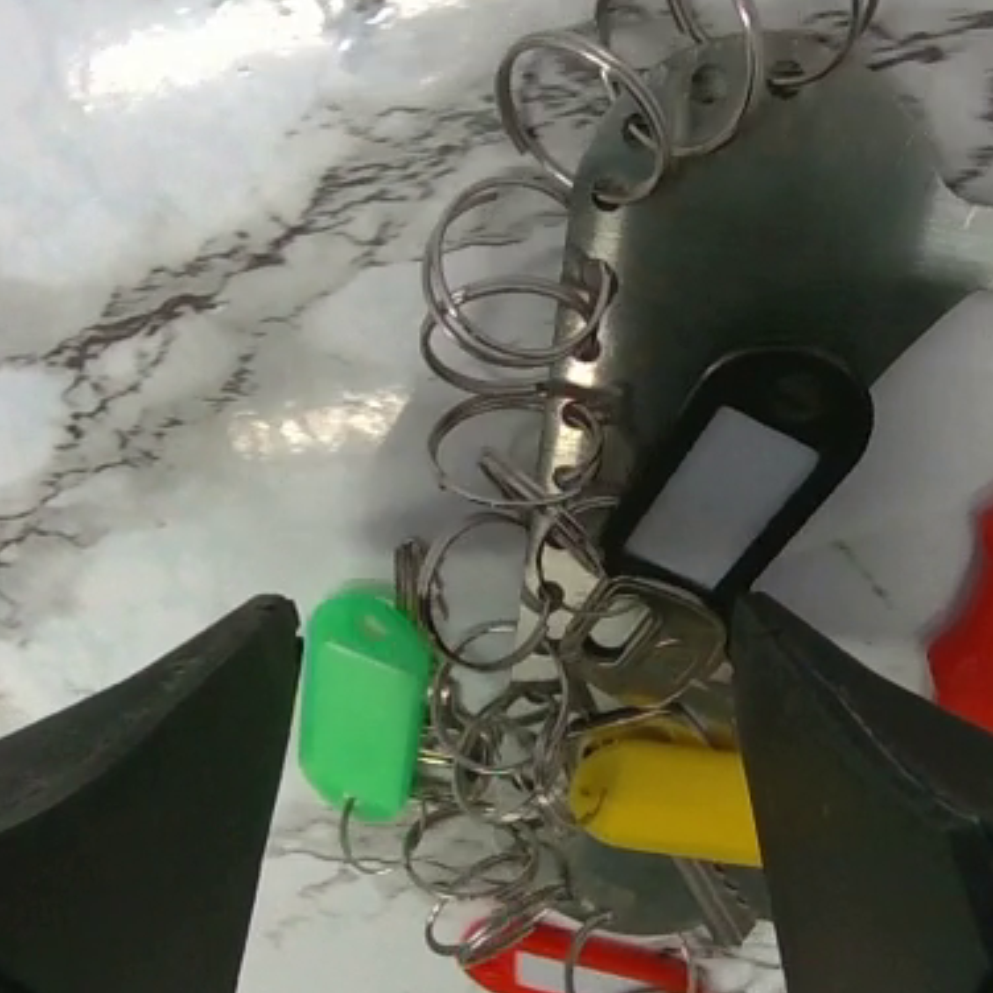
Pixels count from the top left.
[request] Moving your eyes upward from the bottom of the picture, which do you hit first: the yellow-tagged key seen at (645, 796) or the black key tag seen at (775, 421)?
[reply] The yellow-tagged key
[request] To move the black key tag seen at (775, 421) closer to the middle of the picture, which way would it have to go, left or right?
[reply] Left
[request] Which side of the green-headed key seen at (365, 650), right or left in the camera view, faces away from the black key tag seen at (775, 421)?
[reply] Left
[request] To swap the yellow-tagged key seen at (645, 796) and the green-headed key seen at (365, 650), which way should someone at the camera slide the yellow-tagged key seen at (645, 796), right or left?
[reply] Left
